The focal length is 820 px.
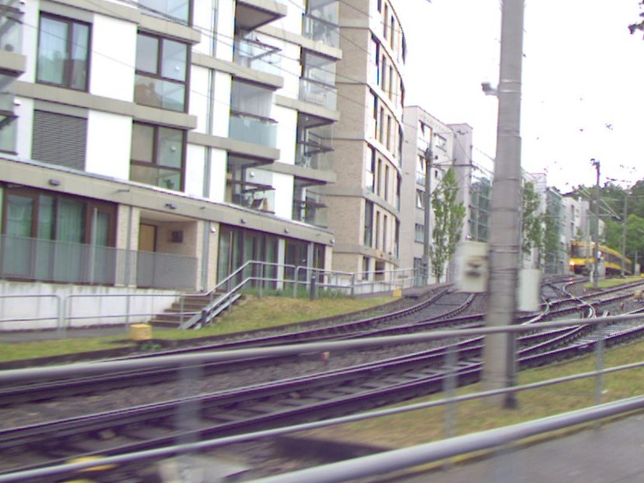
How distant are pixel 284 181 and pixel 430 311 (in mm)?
12112

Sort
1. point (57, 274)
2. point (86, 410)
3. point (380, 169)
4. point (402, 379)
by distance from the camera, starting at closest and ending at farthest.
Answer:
point (86, 410), point (402, 379), point (57, 274), point (380, 169)

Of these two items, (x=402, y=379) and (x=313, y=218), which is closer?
(x=402, y=379)

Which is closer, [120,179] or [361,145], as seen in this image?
[120,179]

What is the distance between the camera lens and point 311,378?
11041 millimetres

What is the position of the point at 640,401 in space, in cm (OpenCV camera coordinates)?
(319, 154, 807)

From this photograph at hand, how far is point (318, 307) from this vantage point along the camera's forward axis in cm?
2449

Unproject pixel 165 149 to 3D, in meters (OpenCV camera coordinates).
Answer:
(-5.15, -2.90, 27.27)

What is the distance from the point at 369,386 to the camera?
11.1 m

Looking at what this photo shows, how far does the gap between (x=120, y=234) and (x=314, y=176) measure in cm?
1446

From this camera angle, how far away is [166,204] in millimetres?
26233

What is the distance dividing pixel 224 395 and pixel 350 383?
2.53 metres

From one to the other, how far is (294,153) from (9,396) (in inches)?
1069

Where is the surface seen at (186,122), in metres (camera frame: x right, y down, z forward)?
(-4.48, -3.80, 27.47)

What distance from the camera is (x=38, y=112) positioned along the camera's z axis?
24.5m

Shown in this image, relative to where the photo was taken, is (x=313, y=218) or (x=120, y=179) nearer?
(x=120, y=179)

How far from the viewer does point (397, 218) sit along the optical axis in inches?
2128

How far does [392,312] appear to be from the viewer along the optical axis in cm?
2453

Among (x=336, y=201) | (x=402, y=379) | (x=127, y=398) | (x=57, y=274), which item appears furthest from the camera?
(x=336, y=201)

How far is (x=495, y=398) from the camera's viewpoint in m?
8.07

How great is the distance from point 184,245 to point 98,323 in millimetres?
7573

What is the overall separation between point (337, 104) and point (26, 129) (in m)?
21.2

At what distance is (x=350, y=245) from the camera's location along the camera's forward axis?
4223 centimetres
